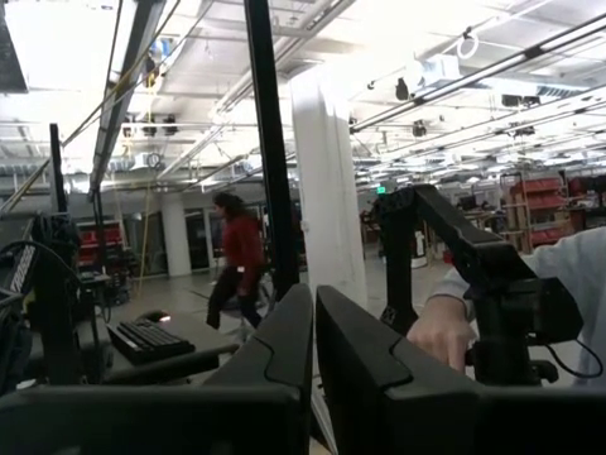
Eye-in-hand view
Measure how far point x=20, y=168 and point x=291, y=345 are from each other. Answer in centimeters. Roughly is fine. My estimate is 534 centimeters.
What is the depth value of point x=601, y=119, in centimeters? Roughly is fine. 537 centimeters, roughly.
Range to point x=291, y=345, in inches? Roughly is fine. I'd say 3 inches.
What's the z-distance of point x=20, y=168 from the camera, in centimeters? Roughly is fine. Around 433 centimeters.
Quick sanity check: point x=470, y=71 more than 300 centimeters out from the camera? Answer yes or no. yes
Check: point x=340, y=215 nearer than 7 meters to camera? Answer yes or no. yes
